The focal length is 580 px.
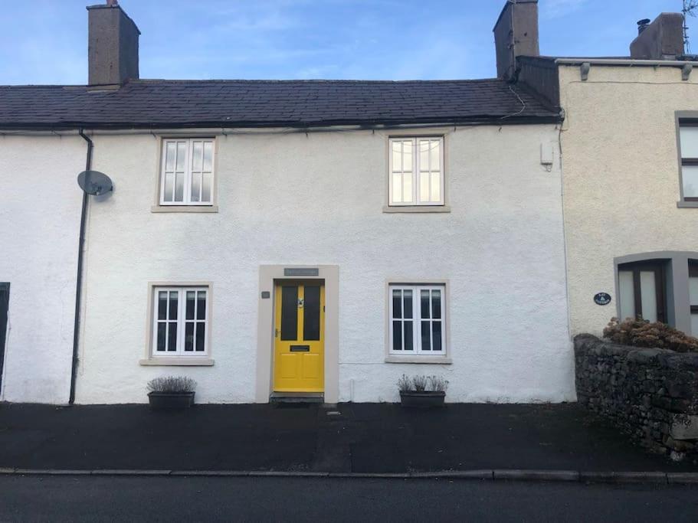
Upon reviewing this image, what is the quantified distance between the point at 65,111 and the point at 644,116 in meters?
11.4

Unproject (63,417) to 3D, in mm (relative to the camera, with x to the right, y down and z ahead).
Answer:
(-4740, 2600, 9703)

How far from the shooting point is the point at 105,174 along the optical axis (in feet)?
36.1

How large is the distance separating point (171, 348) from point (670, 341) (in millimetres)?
8370

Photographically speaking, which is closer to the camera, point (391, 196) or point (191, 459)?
point (191, 459)

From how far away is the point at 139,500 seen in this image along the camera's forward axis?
20.0 feet

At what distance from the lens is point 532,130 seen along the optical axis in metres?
10.9

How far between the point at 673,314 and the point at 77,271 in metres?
11.0

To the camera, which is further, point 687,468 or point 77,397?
point 77,397

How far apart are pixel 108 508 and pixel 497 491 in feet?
13.5

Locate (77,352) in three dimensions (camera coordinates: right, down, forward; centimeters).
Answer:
(-496, 167, 1067)

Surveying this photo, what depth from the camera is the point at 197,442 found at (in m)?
8.27

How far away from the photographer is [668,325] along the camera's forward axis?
950 centimetres

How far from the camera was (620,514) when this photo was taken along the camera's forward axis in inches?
226

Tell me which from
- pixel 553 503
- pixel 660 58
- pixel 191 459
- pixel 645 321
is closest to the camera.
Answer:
pixel 553 503

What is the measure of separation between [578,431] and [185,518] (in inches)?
228

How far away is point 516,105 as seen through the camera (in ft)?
38.1

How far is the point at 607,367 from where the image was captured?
351 inches

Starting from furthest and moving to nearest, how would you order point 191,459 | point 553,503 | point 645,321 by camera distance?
point 645,321 > point 191,459 > point 553,503

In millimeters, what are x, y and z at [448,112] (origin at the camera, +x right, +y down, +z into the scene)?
(1927, -2891, 11289)

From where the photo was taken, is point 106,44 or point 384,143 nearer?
point 384,143

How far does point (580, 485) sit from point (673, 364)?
1.92 meters

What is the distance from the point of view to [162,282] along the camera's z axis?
1085cm
